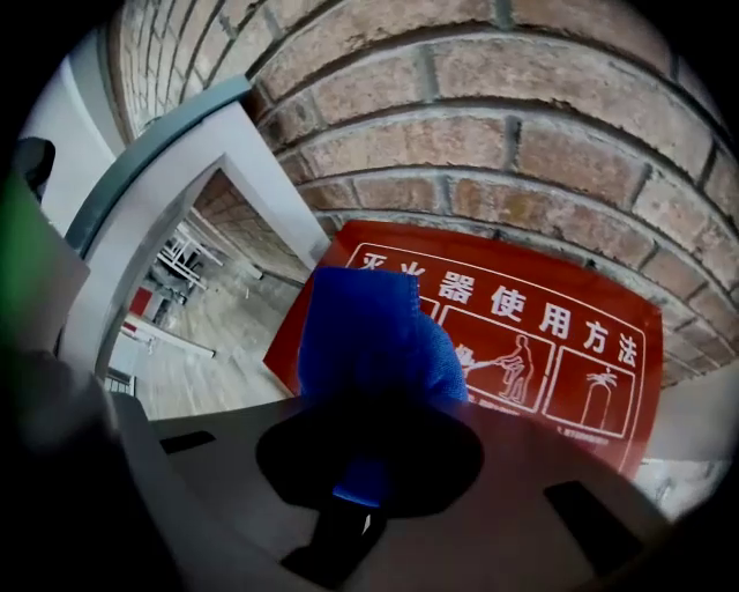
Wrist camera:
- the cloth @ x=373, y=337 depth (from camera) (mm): 108
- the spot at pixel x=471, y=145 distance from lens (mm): 107
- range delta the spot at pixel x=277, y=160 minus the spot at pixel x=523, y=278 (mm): 106
